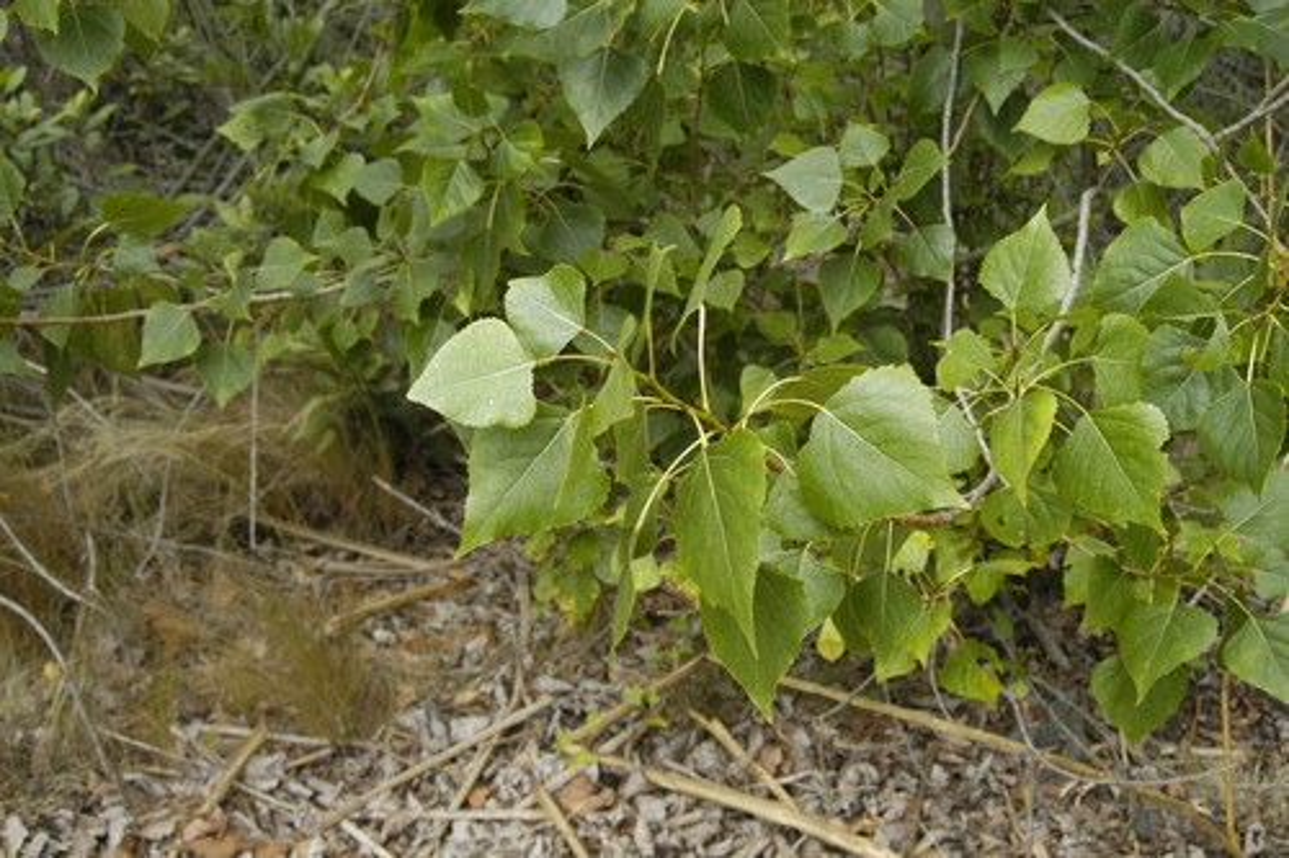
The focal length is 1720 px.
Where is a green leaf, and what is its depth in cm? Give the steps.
Position in the image: (723, 524)
Edges: (725, 436), (759, 653)
Apparent span = sqrt((759 - 725)^2 + (653 - 436)^2) = 220 px
Actual span: about 7.3 cm
Distance from the camera = focal length * actual span / apparent span = 1720 * 7.3 / 220 = 57.1 cm
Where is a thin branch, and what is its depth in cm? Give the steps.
Position in the image: (1076, 266)
Edges: (1045, 354), (1094, 186)
Apparent span = sqrt((1094 - 1045)^2 + (354 - 186)^2) = 175 px
Actual span: about 8.4 cm
Distance from the camera = focal length * actual span / apparent span = 1720 * 8.4 / 175 = 82.6 cm
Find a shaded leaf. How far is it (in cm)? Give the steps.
Position in the image: (480, 377)
Edges: (413, 385), (532, 374)
Apparent span = sqrt((532 - 413)^2 + (385 - 374)^2) = 120 px
Actual span: about 4.2 cm
Distance from the camera = focal length * actual span / apparent span = 1720 * 4.2 / 120 = 60.2 cm
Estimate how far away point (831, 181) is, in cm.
84.6
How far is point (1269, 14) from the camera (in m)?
0.821
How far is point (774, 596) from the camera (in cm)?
61.2
